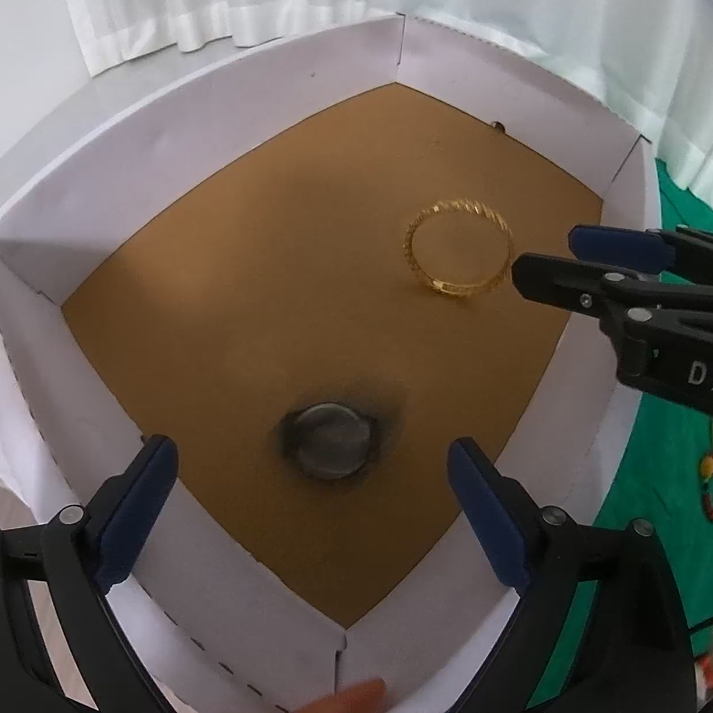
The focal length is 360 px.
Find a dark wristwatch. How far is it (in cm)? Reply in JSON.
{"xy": [330, 441], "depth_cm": 17.0}
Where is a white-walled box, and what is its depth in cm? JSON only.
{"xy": [209, 151], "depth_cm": 24.5}
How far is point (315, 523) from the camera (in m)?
0.16
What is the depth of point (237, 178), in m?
0.26
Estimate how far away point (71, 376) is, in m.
0.16
